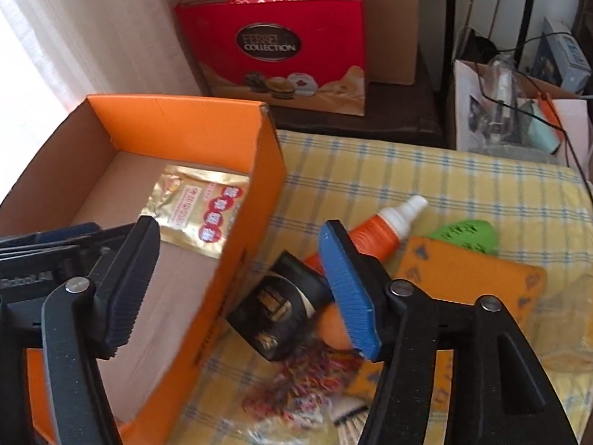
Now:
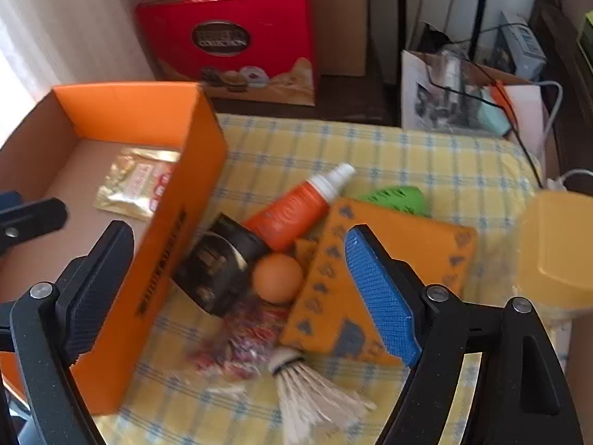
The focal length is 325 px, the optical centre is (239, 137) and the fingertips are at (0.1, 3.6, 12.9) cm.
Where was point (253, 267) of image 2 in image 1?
[320, 312]
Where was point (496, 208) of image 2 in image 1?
[558, 242]
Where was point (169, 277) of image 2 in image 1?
[225, 319]
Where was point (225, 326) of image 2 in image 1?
[286, 373]
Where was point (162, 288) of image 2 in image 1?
[217, 330]
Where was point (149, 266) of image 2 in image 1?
[210, 315]
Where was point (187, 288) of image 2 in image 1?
[245, 334]
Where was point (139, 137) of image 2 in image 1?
[186, 154]
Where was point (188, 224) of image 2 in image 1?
[246, 260]
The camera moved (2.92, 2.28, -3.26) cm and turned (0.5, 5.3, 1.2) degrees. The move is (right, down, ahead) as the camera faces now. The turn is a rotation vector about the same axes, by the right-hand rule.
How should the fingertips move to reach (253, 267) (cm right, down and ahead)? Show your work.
In image 1: (320, 312)
Lens distortion: too large to triangulate
Estimated depth ≈ 22.5 cm
Right of the camera ≈ 1.0 cm
Down from the camera ≈ 9.5 cm
From the fingertips = (right, down, depth) - fingertips = (1.0, 9.5, 22.5) - (0.1, 3.6, 12.9) = (0.9, 5.9, 9.6) cm
Between the fingers? no
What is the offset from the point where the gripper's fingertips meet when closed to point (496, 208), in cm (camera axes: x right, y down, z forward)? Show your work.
In image 1: (558, 242)
Lens distortion: too large to triangulate
Estimated depth ≈ 22.7 cm
Right of the camera ≈ 24.1 cm
Down from the camera ≈ 6.6 cm
From the fingertips = (right, down, depth) - fingertips = (24.1, 6.6, 22.7) - (0.1, 3.6, 12.9) = (24.0, 3.0, 9.8) cm
Between the fingers? no
